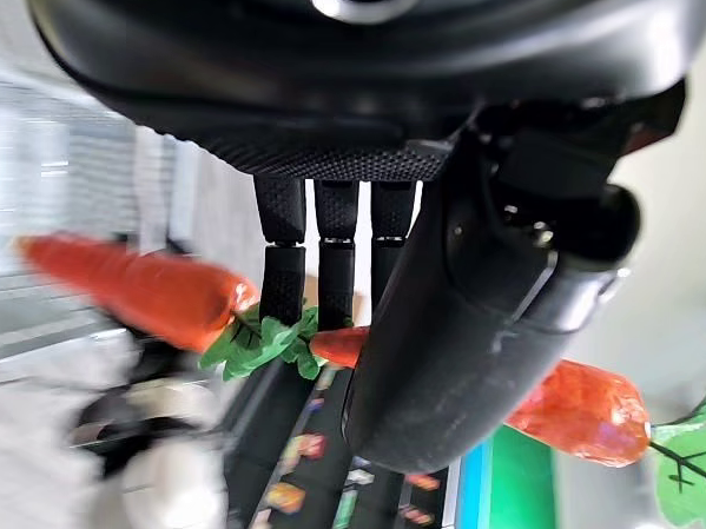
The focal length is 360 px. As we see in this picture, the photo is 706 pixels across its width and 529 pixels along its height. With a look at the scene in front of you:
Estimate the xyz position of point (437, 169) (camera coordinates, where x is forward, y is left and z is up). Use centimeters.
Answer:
(6.8, -1.6, 1.8)

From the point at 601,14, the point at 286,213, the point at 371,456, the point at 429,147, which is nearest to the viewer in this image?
the point at 601,14

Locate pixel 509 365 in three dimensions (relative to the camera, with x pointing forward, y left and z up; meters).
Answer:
(0.060, -0.027, -0.018)

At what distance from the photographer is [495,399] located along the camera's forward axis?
65mm

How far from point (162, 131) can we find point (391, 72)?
4.1 centimetres

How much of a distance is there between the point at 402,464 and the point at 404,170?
0.068 m

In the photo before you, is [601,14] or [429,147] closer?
[601,14]

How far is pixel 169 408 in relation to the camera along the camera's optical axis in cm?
28.0

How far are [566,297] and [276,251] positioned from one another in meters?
0.104

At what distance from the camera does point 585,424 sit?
133mm

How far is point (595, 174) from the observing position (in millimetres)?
49

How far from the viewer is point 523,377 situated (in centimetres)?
6.2

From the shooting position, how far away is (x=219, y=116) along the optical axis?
5.8cm

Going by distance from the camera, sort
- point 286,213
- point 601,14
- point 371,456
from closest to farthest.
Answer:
point 601,14
point 371,456
point 286,213

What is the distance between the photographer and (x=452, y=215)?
2.18 inches

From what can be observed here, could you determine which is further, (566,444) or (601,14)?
(566,444)

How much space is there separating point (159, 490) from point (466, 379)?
10.75 inches

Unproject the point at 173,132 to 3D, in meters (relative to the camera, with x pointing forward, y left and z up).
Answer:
(0.064, 0.031, 0.022)

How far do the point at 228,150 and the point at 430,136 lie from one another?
0.039 metres

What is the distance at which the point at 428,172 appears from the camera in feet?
0.231

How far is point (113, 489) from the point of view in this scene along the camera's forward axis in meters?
0.249

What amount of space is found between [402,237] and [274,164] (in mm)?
81
